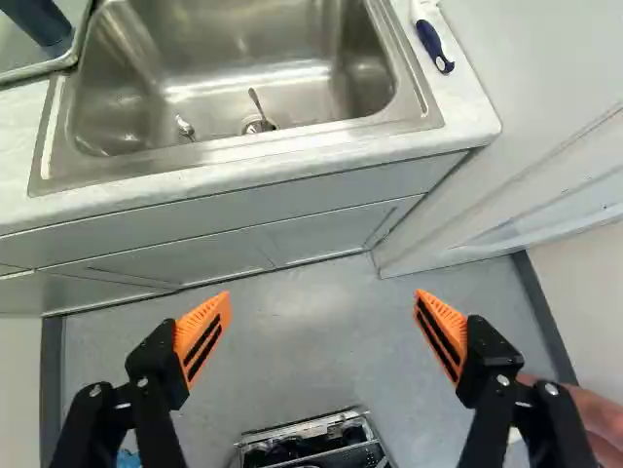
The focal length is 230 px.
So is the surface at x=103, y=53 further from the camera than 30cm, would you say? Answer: Yes
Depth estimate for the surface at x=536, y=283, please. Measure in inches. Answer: It's 44.6in away.
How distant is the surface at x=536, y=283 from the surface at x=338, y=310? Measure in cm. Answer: Estimated: 99.5cm.
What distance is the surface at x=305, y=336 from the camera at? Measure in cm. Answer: Somewhere near 104.7cm.
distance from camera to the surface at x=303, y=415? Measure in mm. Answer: Roughly 964mm.
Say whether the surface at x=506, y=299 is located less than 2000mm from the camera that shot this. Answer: Yes
